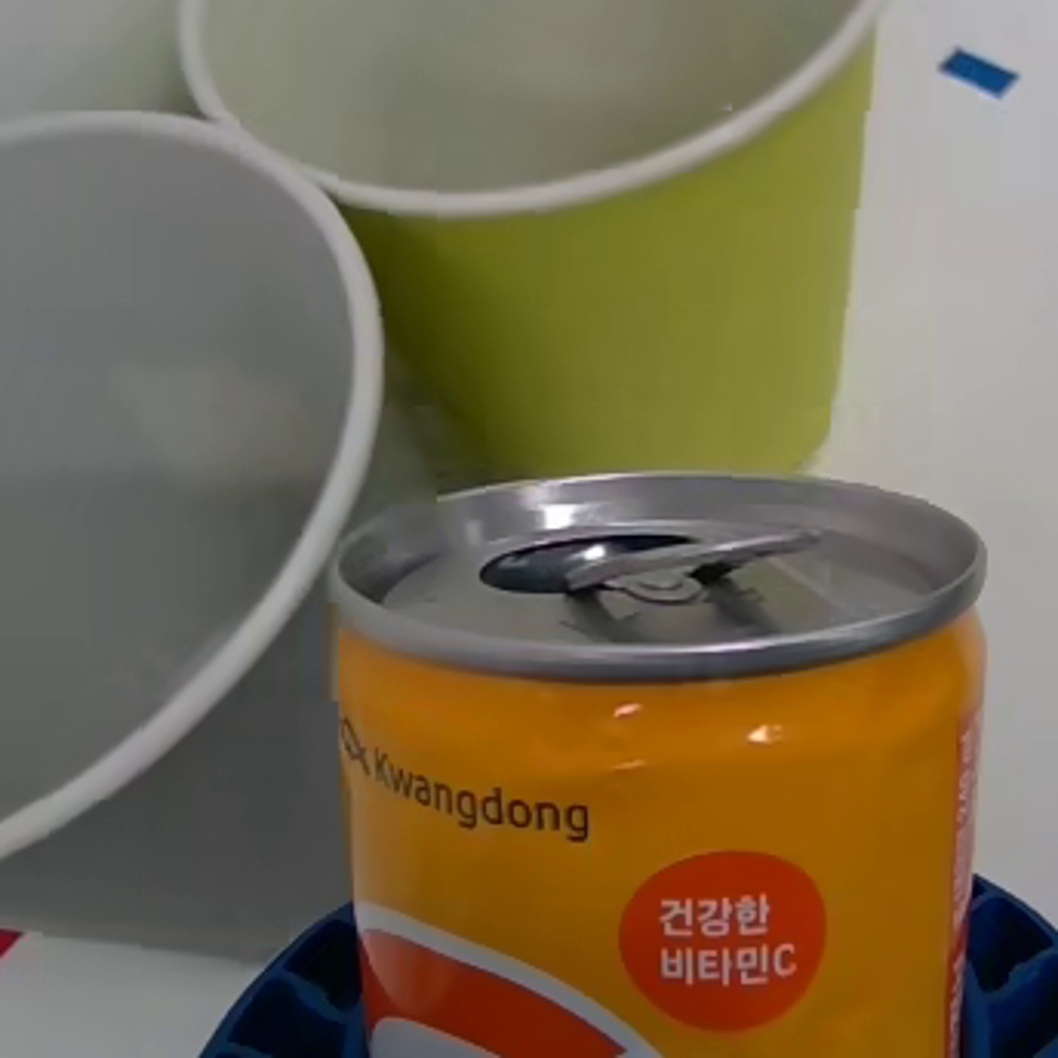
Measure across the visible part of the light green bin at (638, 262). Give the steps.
Actual size ≈ 17.7 cm
Edges: (201, 110), (865, 110)
Size in the image = 865 - 201 = 664 px
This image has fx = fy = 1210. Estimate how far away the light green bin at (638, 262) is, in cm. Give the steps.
Depth = focal length × actual size / size in the image = 1210 × 17.7 / 664 = 32.3 cm
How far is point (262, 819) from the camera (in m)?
0.29
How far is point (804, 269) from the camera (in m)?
0.37
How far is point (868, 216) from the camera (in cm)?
56.6
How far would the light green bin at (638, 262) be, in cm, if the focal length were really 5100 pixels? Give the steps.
Depth = focal length × actual size / size in the image = 5100 × 17.7 / 664 = 135.9 cm
